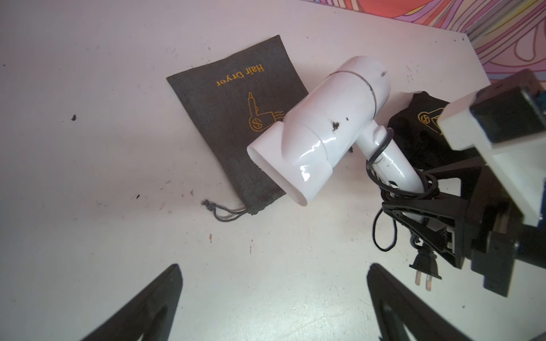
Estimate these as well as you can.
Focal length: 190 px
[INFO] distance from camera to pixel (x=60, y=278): 210 mm
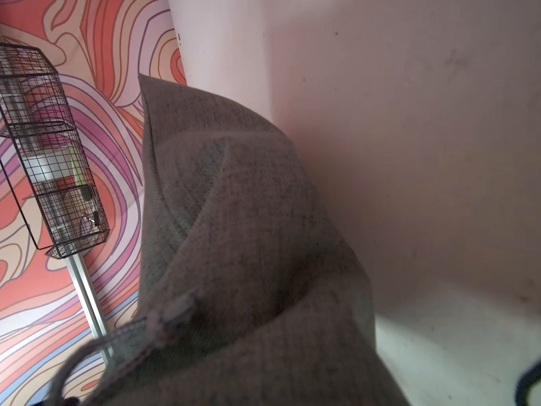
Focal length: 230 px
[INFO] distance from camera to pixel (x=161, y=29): 573 mm
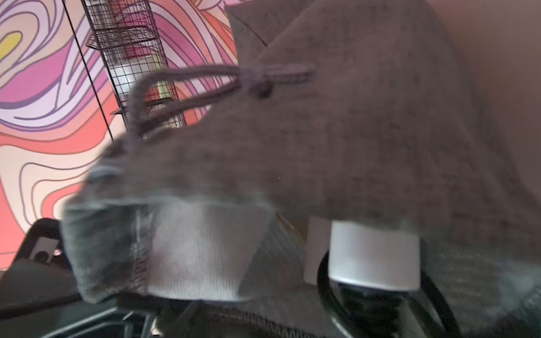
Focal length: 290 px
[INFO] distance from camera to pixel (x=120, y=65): 574 mm
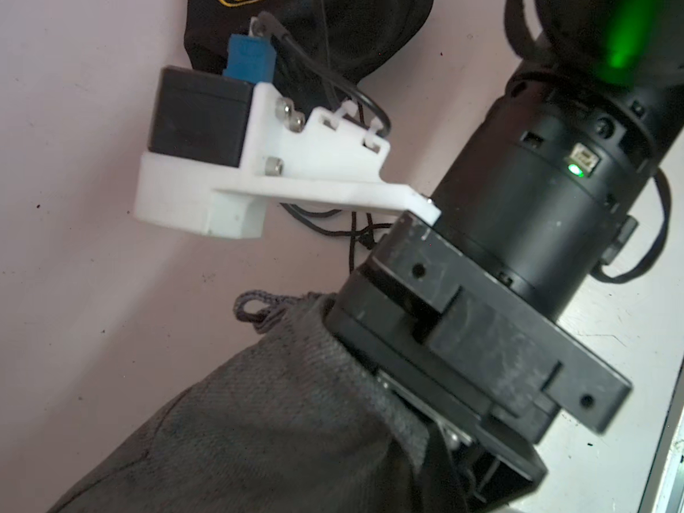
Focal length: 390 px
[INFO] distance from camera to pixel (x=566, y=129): 96 mm
